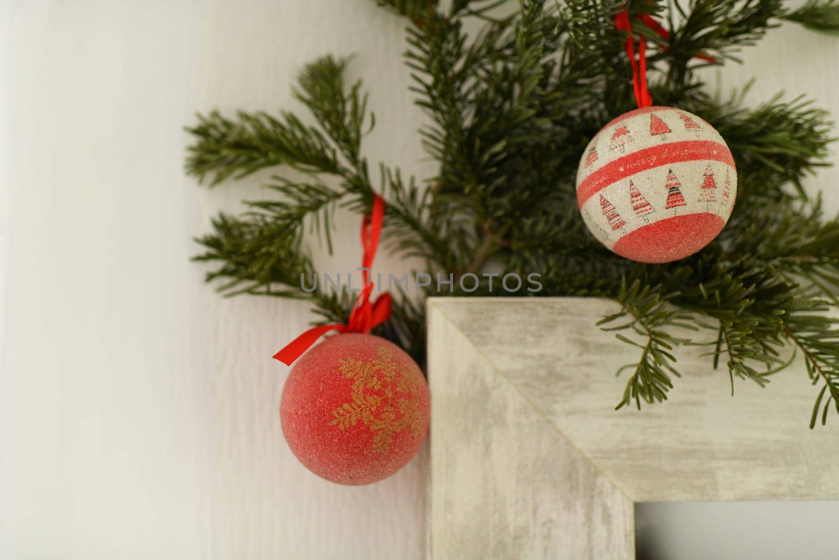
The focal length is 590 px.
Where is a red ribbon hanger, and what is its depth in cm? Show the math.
Pixel: (363, 302)
Opposite edges: (290, 365), (383, 198)
Apparent span = √((383 − 290)² + (365 − 198)²) = 191 px
True span ≈ 11.1 cm
Distance = focal length × true span / apparent span = 590 × 11.1 / 191 = 34.3 cm
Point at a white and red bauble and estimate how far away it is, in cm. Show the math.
Pixel: (657, 184)
Opposite edges: (580, 211), (732, 159)
Apparent span = √((732 − 580)² + (211 − 159)²) = 161 px
True span ≈ 7.3 cm
Distance = focal length × true span / apparent span = 590 × 7.3 / 161 = 26.8 cm
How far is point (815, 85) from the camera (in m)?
0.40
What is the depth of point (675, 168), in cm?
26.2
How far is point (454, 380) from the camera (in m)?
0.33
